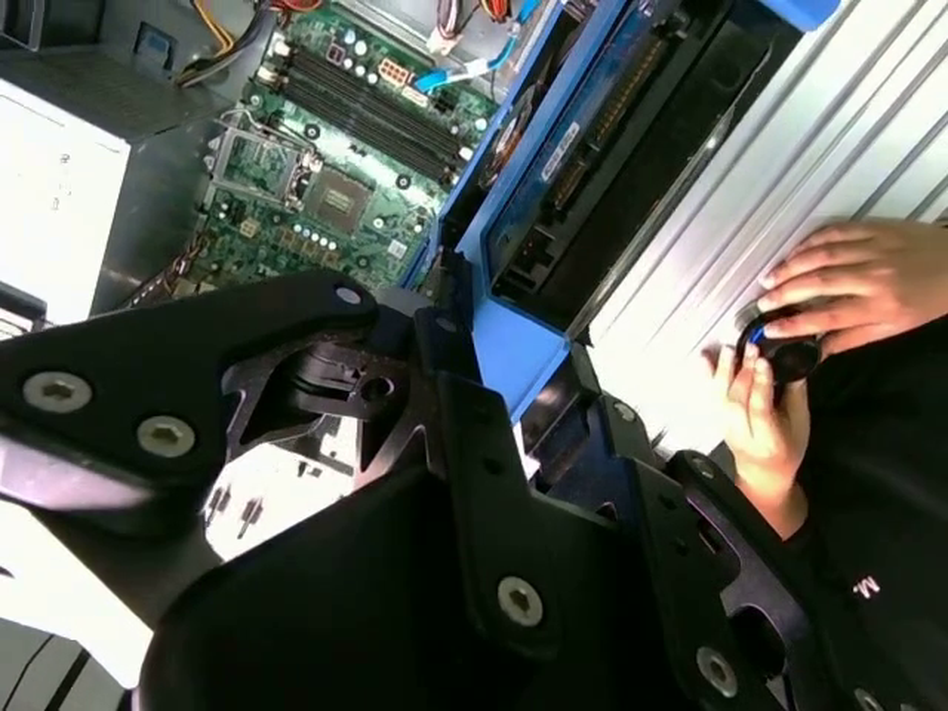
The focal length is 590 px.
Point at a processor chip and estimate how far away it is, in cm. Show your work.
Position in the image: (336, 200)
Edge pixels: (313, 187), (361, 213)
Size in pixels = sqrt((361 - 313)^2 + (213 - 187)^2) = 55 px
Actual size: about 4.1 cm
Distance from the camera = focal length * actual size / size in pixels = 590 * 4.1 / 55 = 44.0 cm
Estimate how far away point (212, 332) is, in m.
0.083
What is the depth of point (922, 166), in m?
0.451
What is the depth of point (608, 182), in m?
0.130
